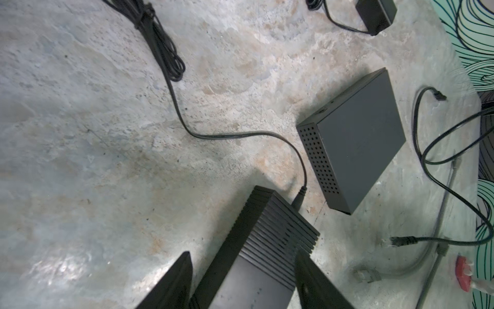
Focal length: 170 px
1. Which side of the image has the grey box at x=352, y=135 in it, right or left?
Right.
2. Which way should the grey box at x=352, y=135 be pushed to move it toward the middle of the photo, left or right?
Left.
